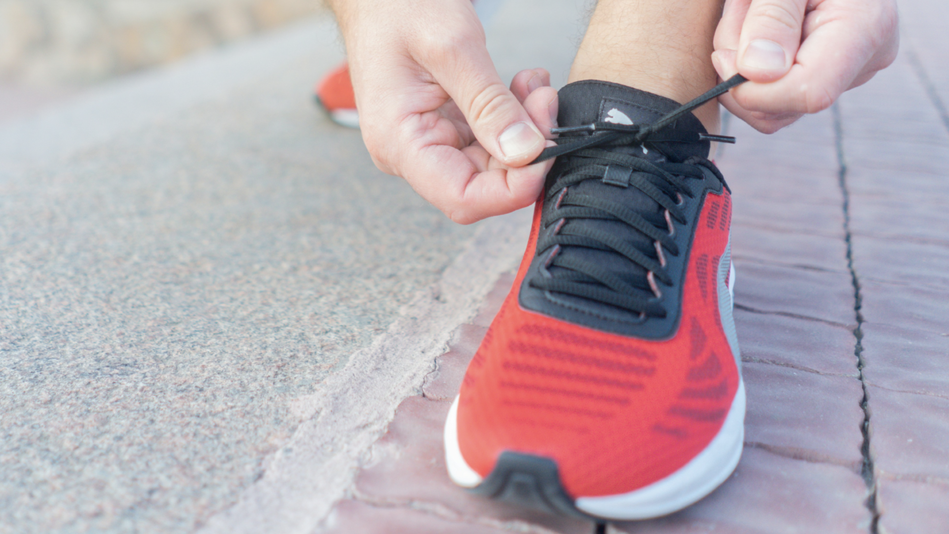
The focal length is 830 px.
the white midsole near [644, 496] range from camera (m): 0.292
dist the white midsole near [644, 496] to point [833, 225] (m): 0.297
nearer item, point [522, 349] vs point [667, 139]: point [522, 349]
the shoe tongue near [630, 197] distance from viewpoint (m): 0.364
